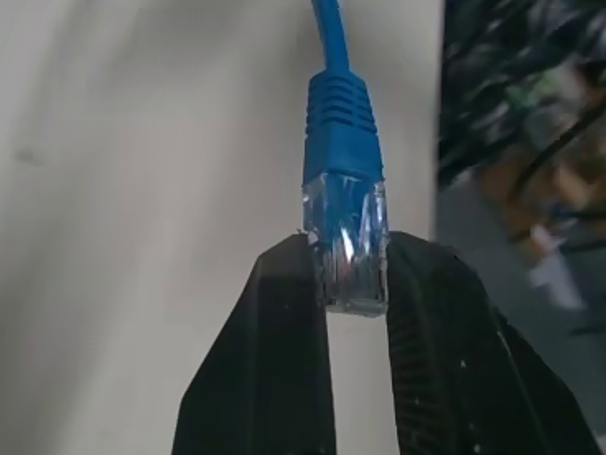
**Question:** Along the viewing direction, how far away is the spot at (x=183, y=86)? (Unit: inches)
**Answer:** That's 10.0 in.

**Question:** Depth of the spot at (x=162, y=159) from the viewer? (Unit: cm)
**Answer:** It's roughly 22.6 cm from the lens.

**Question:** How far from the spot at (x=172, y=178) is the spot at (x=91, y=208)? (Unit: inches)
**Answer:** My estimate is 1.5 in.

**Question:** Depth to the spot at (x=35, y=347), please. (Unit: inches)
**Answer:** Around 6.4 in.

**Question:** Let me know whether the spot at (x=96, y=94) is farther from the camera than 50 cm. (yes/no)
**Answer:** no

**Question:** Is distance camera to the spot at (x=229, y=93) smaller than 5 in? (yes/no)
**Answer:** no

